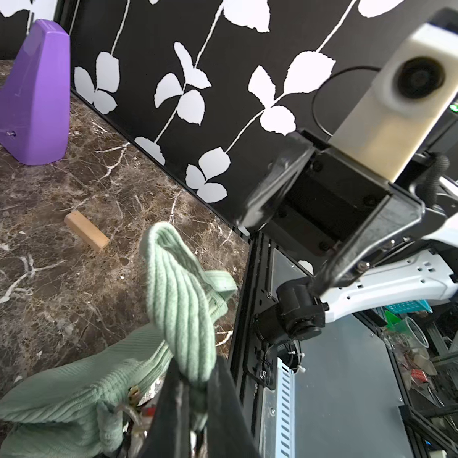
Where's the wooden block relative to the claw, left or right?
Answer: left
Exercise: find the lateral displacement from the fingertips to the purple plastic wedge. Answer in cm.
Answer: 26.0 centimetres left
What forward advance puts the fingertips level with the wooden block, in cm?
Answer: approx. 31.2 centimetres
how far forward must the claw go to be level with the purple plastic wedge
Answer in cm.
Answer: approx. 36.0 centimetres
